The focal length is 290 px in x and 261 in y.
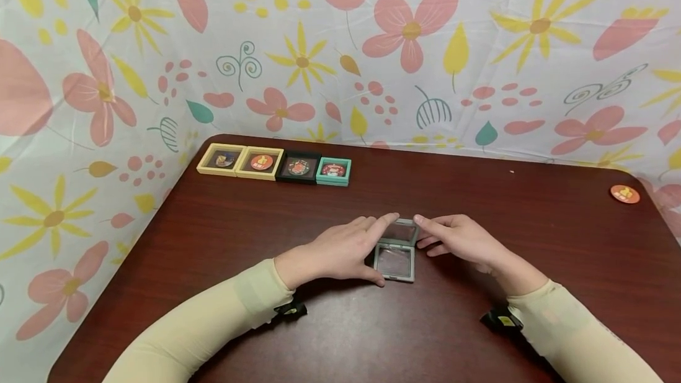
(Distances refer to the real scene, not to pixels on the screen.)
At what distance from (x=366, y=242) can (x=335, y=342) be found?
0.573ft

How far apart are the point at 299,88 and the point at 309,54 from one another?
0.090 meters

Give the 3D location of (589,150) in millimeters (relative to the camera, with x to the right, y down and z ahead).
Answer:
(529, -96, 622)

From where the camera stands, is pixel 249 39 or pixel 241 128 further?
pixel 241 128

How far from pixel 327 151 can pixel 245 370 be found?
1.624ft

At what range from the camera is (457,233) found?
0.447 m

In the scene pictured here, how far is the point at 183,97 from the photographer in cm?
62.9

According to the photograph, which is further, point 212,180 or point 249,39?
point 212,180

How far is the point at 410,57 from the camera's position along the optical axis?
1.609 ft

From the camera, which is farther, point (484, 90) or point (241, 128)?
point (241, 128)

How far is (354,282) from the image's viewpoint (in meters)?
0.508

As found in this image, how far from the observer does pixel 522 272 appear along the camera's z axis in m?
0.405

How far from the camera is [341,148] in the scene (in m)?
0.725

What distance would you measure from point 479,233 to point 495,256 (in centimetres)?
4.2

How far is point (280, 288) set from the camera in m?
0.409

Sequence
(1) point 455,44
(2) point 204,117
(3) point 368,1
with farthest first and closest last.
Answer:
(2) point 204,117, (1) point 455,44, (3) point 368,1

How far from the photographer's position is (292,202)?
2.043 ft

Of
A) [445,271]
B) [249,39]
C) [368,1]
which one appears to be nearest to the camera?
[368,1]

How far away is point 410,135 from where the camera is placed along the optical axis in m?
0.653

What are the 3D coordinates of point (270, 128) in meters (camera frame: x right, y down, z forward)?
(-0.169, -0.170, 0.708)

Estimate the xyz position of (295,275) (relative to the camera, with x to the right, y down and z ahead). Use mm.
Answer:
(-64, 133, 424)

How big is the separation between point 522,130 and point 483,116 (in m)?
0.099

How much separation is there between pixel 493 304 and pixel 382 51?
498 mm
